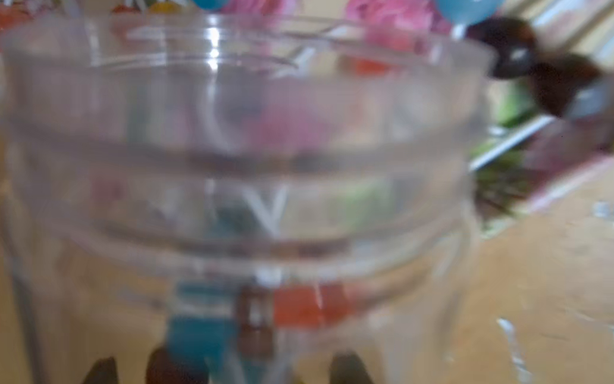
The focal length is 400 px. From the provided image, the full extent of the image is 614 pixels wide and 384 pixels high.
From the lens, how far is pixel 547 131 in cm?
11.9

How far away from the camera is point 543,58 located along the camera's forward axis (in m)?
0.111

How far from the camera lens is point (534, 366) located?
15.5 cm

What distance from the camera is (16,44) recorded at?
0.139 m

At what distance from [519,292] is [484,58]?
0.234ft

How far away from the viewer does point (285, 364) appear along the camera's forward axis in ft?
0.236

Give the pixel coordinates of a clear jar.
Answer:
(237,146)

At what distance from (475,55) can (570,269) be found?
0.067 metres

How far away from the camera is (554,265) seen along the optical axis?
0.138 meters

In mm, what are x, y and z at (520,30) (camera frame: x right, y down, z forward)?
(49, -37, 107)

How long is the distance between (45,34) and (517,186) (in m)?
0.165

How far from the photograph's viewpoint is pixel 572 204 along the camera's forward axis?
128 mm

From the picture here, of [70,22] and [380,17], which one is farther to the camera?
[70,22]

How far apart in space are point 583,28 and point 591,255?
60 mm

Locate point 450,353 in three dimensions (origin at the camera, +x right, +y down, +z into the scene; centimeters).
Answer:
(4.8, 5.3, 16.1)

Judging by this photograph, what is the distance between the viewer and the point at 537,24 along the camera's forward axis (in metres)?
0.108
